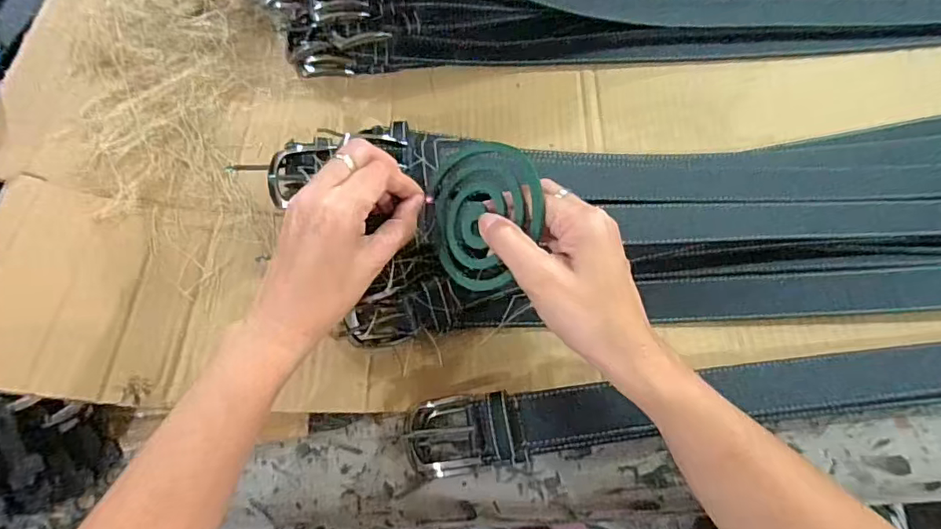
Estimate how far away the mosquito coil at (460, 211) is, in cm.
33.6
